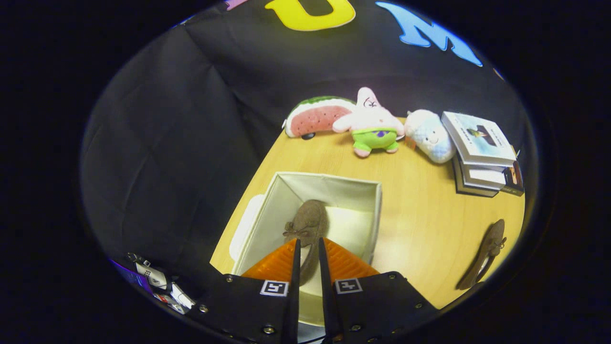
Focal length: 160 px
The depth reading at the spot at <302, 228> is 31.4 cm.
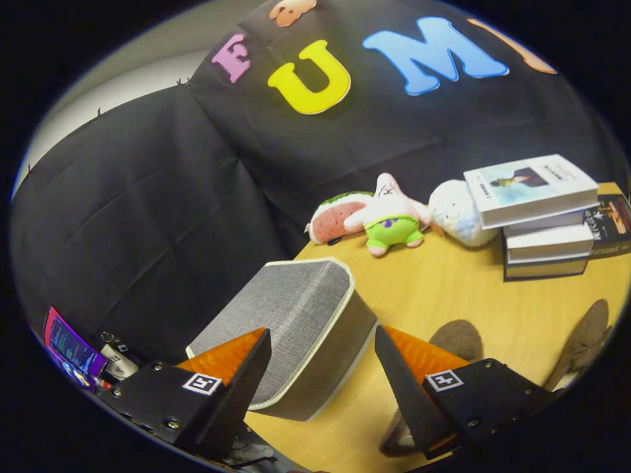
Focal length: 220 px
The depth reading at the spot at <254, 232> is 106.9 cm.
